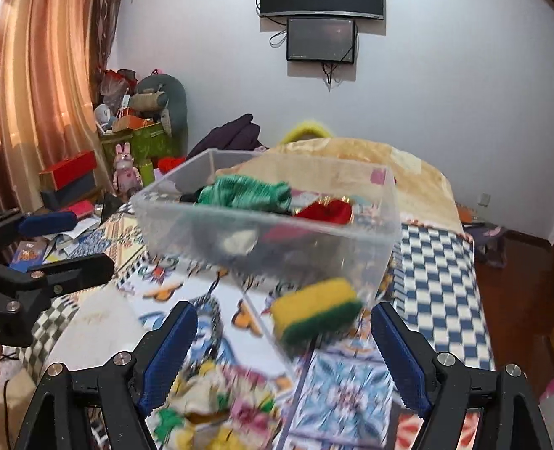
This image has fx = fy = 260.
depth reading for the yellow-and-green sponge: 6.7 inches
